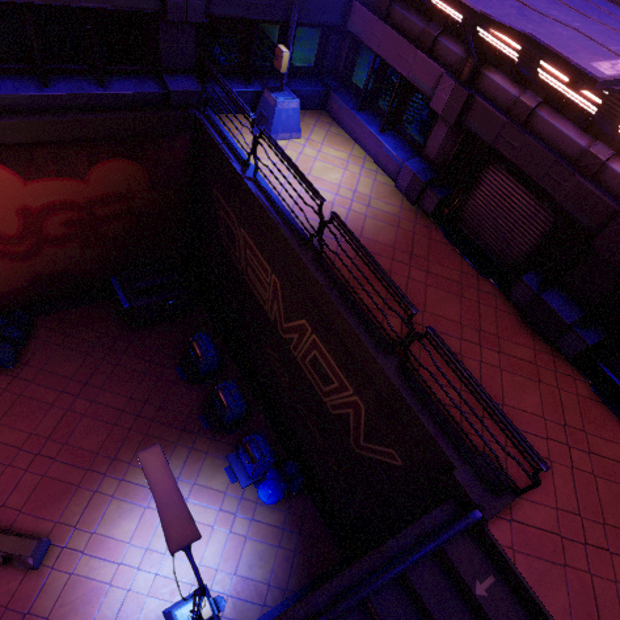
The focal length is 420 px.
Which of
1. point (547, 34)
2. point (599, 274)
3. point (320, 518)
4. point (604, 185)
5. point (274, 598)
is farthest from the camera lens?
point (320, 518)

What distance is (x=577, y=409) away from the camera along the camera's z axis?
832 cm

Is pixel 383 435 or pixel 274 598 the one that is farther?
pixel 274 598

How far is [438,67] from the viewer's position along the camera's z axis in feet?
33.0

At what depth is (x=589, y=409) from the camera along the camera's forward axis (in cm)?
839

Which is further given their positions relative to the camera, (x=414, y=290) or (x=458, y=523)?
(x=414, y=290)

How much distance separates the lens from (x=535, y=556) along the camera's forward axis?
6201 mm

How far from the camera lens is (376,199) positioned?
11474 millimetres

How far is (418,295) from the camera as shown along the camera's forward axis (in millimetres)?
9422

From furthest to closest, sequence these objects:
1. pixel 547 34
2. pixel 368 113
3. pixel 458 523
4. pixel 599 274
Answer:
pixel 368 113 → pixel 599 274 → pixel 458 523 → pixel 547 34

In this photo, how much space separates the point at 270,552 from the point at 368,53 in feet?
46.4

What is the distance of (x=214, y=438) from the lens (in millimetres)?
12017

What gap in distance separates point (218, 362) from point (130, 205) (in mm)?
5272

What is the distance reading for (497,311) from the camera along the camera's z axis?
9.70 m

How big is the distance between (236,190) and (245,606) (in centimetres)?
1006

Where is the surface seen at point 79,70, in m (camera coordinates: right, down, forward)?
(-5.33, -5.52, 10.29)

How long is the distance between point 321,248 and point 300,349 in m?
2.75

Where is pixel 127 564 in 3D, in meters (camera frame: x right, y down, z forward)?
(-4.28, 6.01, 9.63)

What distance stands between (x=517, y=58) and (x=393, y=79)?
4.61 m

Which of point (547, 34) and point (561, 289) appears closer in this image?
point (547, 34)

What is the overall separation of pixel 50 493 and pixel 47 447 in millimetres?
1223

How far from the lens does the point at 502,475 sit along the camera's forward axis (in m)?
6.64

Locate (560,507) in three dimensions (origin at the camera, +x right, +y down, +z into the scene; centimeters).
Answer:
(428, 339, 682)
